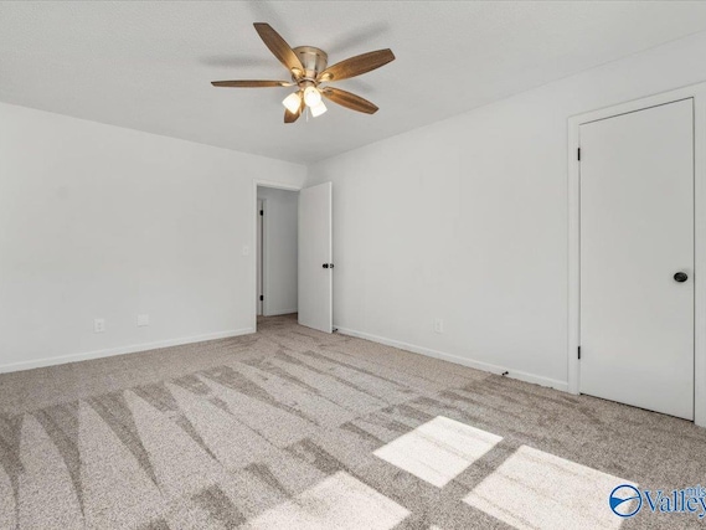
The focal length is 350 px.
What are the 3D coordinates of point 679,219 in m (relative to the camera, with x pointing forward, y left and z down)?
(2.30, -2.06, -0.29)

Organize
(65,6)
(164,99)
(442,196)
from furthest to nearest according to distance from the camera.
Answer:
(442,196)
(164,99)
(65,6)

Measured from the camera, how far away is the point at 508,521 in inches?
55.6

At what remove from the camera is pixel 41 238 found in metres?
3.16

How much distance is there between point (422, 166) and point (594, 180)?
155 centimetres

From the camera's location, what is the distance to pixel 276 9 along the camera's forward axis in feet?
6.24

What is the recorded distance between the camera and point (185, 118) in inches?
133

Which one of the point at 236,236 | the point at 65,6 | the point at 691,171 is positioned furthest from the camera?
the point at 236,236

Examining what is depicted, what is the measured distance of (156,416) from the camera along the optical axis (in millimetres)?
2216

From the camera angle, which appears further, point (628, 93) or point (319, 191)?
point (319, 191)

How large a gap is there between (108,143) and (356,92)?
263 cm

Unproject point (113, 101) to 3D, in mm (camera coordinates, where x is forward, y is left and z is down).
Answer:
(2967, 2081, -1420)

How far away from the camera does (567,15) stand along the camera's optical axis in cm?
203

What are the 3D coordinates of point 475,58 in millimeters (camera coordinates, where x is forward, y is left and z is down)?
(2445, -836, -1412)

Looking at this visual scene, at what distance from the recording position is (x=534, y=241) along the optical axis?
2.92 m

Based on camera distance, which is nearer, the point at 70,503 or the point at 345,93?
the point at 70,503

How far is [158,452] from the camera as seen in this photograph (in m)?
1.82

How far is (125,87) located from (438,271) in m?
3.17

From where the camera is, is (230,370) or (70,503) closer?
(70,503)

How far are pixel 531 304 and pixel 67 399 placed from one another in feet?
11.9

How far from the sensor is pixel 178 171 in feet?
13.1

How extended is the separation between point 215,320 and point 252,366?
1.35m

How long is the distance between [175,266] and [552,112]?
3.98m
